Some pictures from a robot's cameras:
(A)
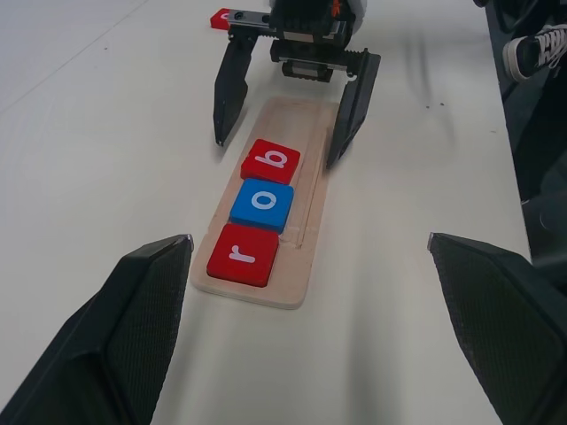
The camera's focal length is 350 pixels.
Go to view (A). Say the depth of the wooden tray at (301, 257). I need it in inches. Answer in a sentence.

It's about 7 inches away.

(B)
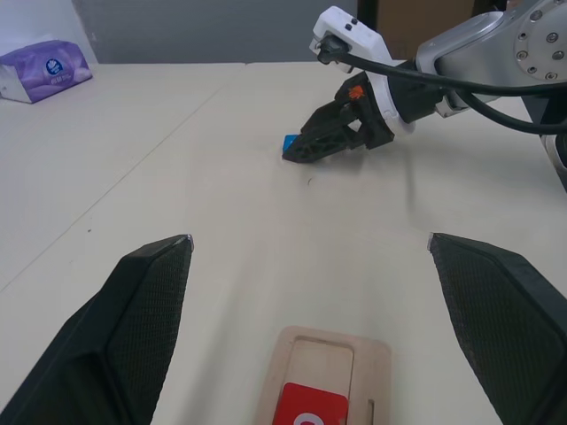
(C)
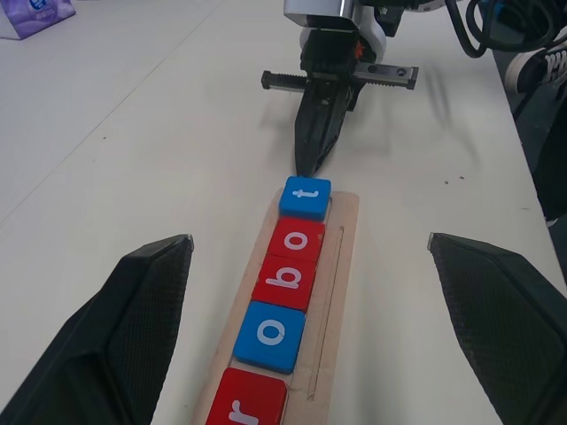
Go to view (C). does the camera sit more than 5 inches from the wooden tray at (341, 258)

yes

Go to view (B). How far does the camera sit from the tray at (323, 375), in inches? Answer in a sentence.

The tray at (323, 375) sits about 7 inches away.

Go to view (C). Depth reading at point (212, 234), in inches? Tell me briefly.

Approximately 9 inches.

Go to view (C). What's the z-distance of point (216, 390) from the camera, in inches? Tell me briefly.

Approximately 6 inches.

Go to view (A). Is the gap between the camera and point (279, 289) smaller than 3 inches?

no

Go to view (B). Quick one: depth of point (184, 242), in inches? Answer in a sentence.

It's about 4 inches away.

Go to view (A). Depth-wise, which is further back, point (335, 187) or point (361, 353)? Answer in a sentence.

That would be point (335, 187).

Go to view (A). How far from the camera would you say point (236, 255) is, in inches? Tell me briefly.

7 inches, roughly.

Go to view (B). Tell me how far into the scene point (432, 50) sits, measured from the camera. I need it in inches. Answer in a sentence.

Its depth is about 10 inches.

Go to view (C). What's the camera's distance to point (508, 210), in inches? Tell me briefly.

Around 9 inches.

